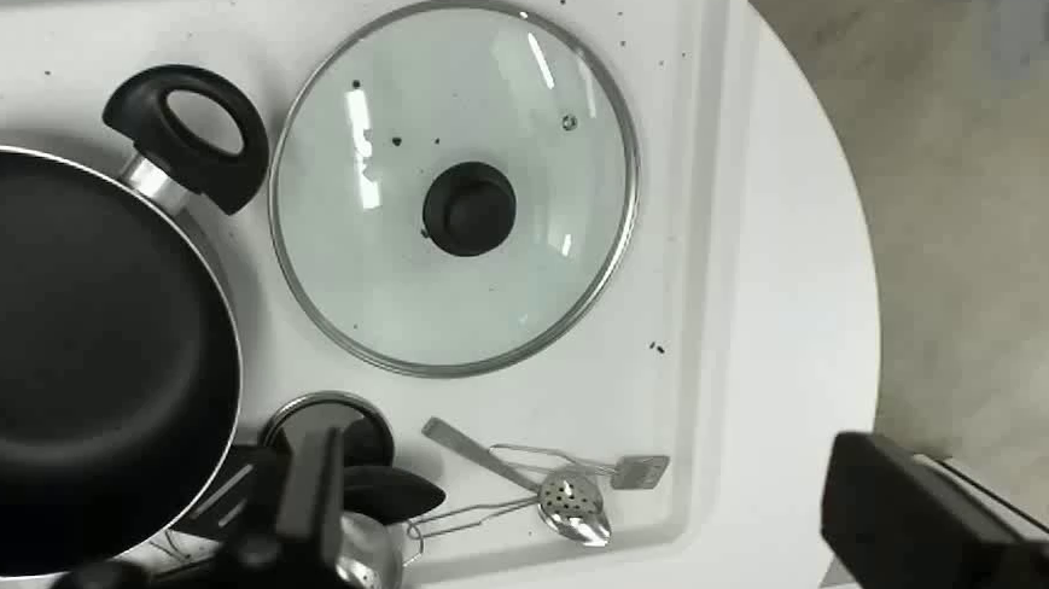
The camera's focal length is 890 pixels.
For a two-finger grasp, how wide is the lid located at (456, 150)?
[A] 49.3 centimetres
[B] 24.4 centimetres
B
